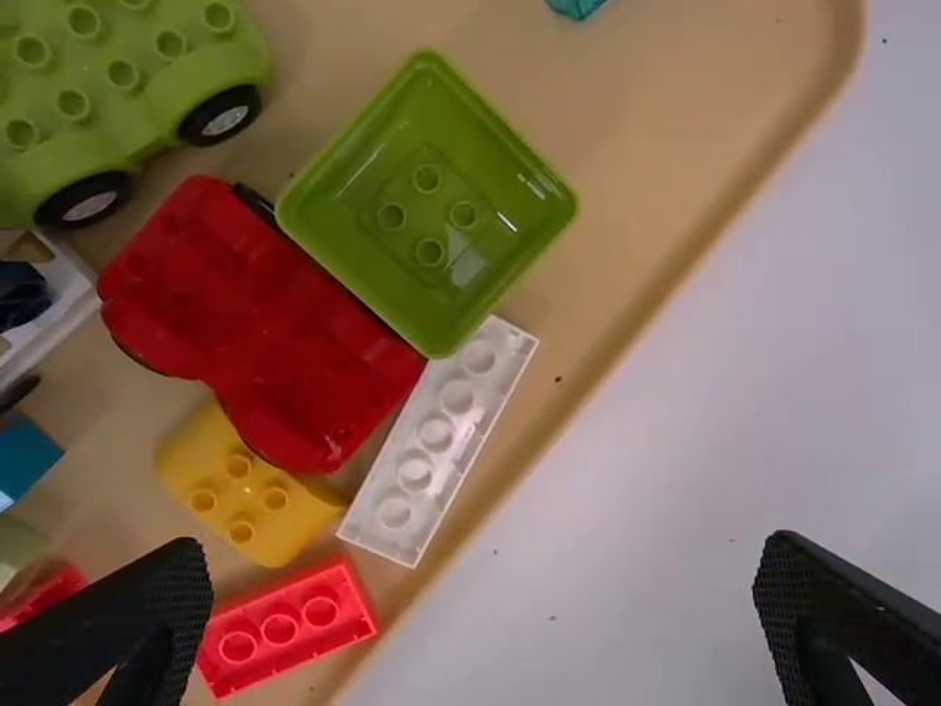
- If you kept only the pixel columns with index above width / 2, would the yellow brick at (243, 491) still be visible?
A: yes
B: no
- B
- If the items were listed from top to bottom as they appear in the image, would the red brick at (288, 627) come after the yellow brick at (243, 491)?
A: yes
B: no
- A
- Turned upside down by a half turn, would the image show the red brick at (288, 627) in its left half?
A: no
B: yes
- A
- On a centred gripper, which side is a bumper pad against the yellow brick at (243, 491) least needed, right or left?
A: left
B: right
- B
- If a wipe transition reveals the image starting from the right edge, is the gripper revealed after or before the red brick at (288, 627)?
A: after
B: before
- B
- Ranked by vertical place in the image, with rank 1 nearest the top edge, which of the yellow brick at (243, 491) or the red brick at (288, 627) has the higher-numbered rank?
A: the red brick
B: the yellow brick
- A
